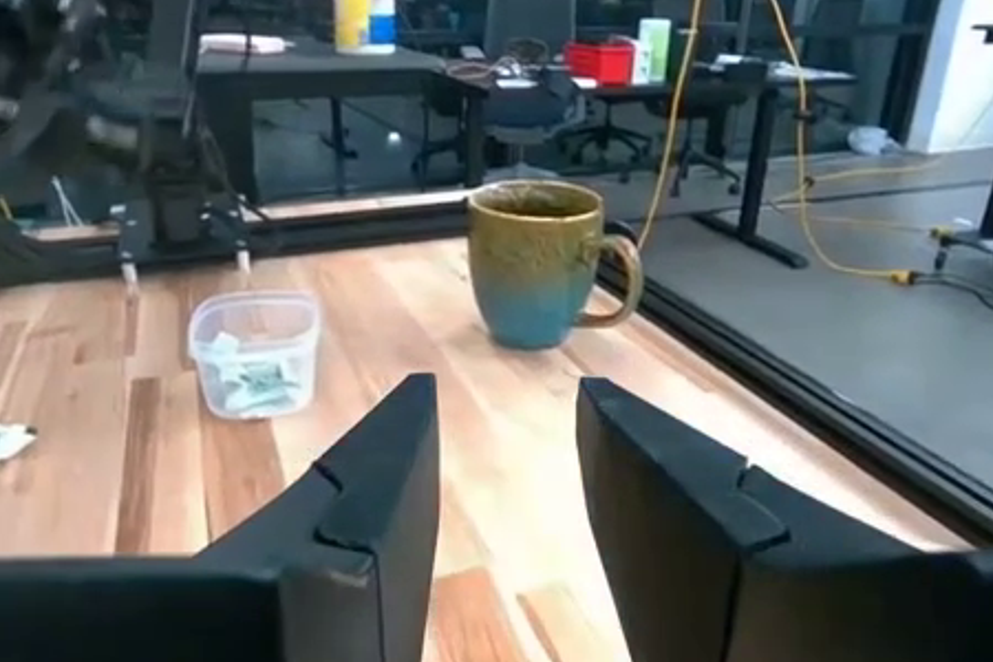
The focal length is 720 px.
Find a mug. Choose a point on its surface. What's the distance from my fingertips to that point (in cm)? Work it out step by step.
Where the fingertips would meet: pixel (517, 403), depth ≈ 10.9 cm
Mug: pixel (537, 241), depth ≈ 49.8 cm
Forward = object depth - fingertip depth = 49.8 - 10.9 = 38.9 cm
Right of the fingertips ≈ 5.2 cm
Down from the fingertips ≈ -4.6 cm
Total distance = sqrt(forward^2 + right^2 + down^2) = sqrt(38.9^2 + 5.2^2 + (-4.6)^2) = 39.5 cm
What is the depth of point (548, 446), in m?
0.44
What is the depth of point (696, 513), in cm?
6.7
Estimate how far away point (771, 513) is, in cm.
6.5
